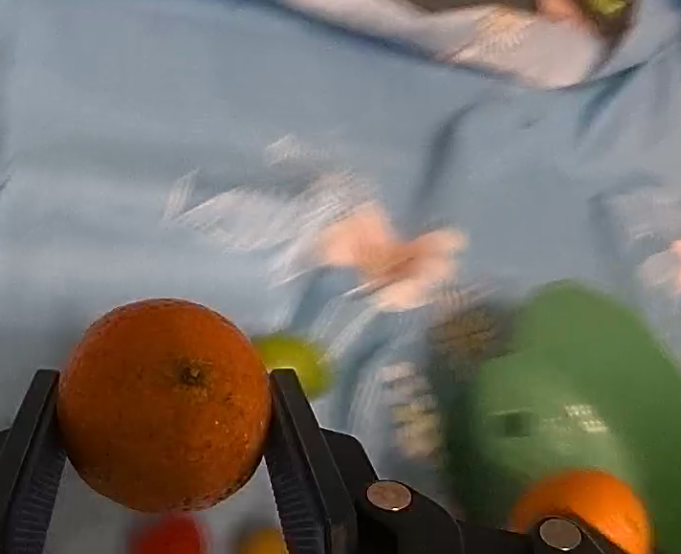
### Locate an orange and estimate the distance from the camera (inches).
(166, 404), 4in

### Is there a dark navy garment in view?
No

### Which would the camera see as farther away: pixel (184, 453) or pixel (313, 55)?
pixel (313, 55)

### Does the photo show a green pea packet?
No

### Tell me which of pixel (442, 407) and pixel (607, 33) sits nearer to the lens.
pixel (442, 407)

